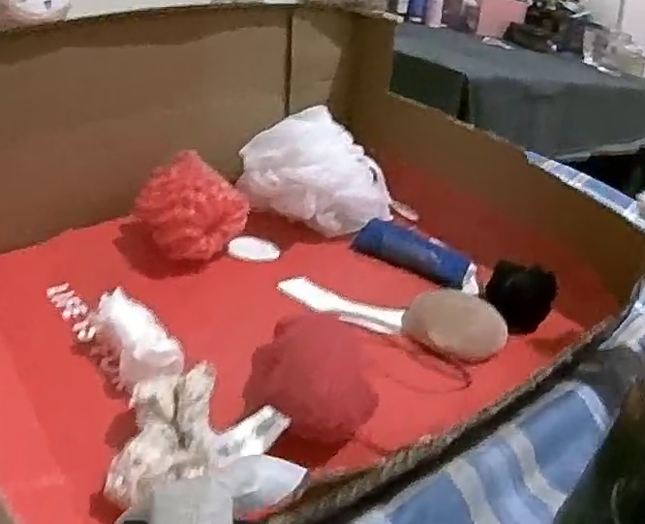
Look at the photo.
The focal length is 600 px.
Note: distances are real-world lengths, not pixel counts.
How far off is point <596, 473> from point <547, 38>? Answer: about 1602 mm
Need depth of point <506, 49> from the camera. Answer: about 1288 mm
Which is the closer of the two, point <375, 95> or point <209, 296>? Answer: point <209, 296>
